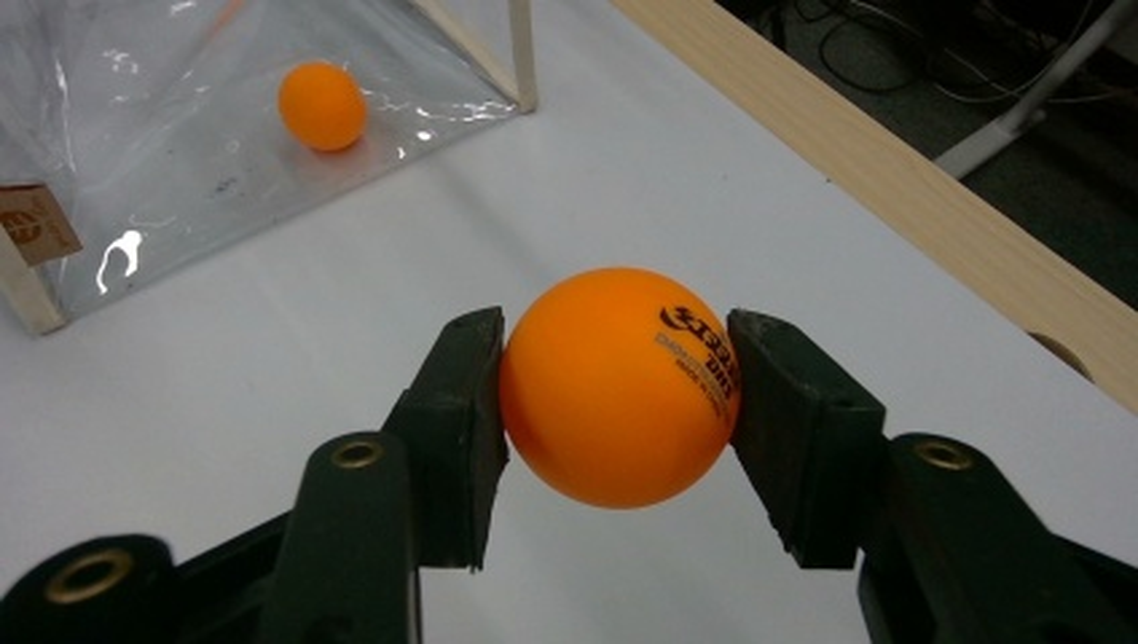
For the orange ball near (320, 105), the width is 4 cm.
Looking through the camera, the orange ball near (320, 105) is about 27 cm away.
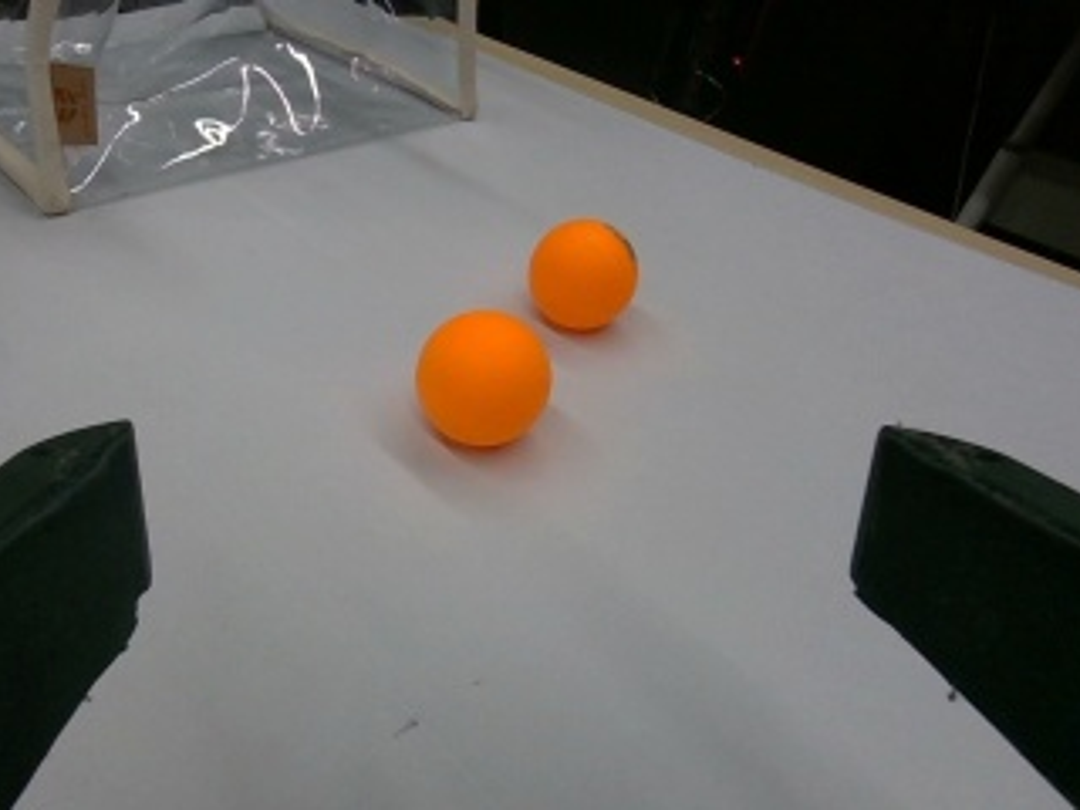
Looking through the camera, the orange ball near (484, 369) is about 20 cm away.
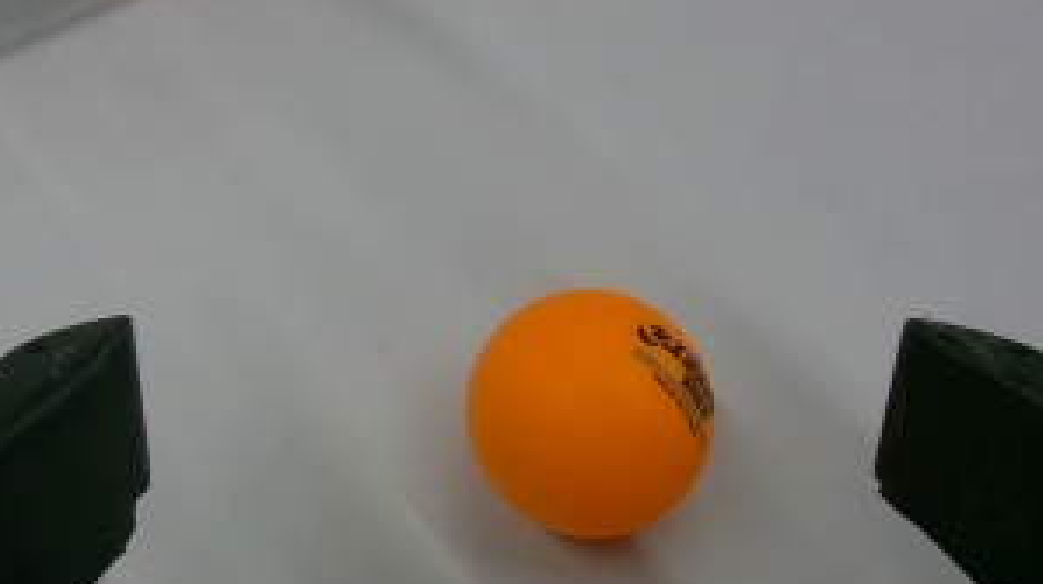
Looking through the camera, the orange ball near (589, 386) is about 11 cm away.
